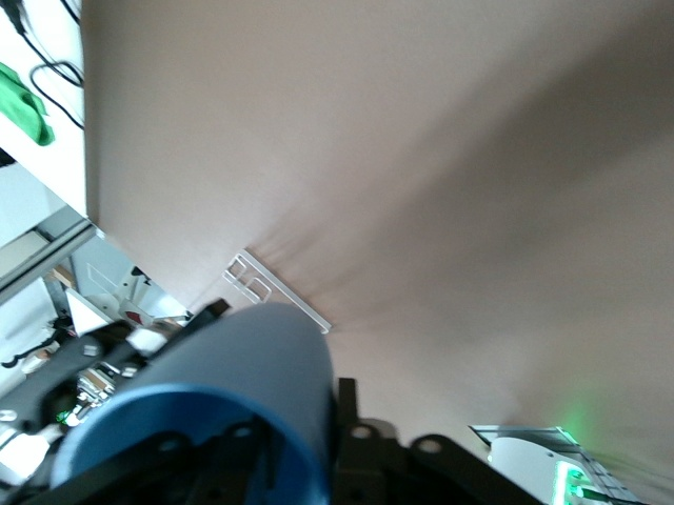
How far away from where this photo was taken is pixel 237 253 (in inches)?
30.75

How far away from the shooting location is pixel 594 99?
31.1 centimetres

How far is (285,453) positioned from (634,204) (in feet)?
1.18

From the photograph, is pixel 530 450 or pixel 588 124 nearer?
pixel 588 124

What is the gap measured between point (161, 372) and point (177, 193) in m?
0.68

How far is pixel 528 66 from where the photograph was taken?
0.32 metres

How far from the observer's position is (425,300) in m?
0.58

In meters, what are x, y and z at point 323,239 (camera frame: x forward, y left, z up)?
(0.608, 0.024, 0.022)

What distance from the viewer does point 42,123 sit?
30.88 inches

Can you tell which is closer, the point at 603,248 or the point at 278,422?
the point at 278,422

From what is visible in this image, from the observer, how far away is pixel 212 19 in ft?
1.46

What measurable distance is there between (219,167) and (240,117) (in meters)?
0.12

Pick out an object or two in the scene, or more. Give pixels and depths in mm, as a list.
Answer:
- cup (242, 368): 124 mm

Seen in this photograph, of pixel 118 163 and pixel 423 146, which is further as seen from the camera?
pixel 118 163

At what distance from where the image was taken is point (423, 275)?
0.55 m

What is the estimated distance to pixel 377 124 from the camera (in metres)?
0.42

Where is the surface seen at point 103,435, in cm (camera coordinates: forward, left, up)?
(13.2, 7.7, -5.9)

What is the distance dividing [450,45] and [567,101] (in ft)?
0.34
